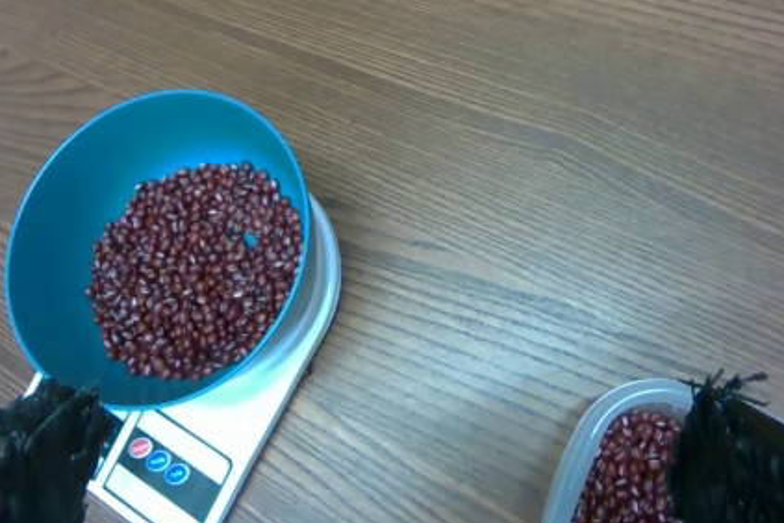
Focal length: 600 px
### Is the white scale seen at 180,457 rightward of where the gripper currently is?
no

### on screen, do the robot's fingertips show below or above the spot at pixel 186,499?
above

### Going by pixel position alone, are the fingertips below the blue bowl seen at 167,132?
yes

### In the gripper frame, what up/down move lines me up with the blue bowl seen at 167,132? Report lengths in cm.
down: 4.1 centimetres

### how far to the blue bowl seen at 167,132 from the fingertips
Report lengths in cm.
30.2 centimetres

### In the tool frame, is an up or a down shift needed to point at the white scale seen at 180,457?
down

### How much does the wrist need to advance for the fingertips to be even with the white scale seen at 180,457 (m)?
0.182 metres

